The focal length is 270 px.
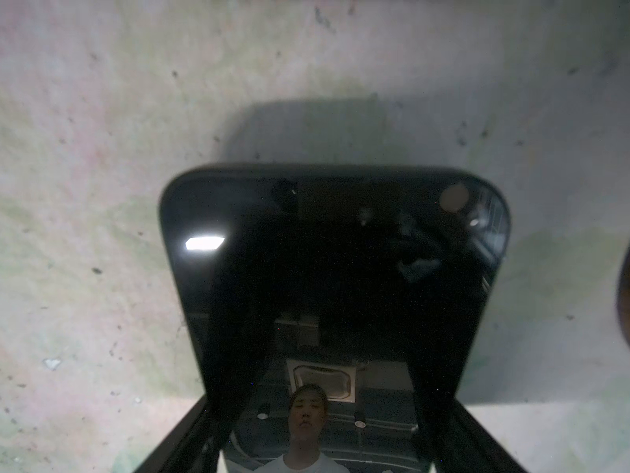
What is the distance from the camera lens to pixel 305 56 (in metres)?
0.062

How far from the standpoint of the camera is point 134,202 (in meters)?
0.075

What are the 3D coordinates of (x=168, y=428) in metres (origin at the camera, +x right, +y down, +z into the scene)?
(-0.058, 0.072, 0.105)

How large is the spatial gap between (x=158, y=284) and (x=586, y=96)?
0.121m

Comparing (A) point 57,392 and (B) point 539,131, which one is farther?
(A) point 57,392

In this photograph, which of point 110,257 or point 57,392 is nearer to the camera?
point 110,257

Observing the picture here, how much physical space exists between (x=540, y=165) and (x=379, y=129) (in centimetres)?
4.1

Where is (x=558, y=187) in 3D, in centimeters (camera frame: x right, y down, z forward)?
(6.3, -1.2, 6.7)

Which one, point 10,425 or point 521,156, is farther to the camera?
point 10,425

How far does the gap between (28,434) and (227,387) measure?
0.328 ft

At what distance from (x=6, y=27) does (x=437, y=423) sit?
0.140m

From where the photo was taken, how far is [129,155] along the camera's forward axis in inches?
2.80

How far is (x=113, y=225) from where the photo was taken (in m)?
0.078

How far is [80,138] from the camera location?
0.232 ft

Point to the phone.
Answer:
(329, 286)

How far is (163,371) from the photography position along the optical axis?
9.5 centimetres

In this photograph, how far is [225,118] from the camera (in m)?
0.067

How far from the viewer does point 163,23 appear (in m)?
0.061
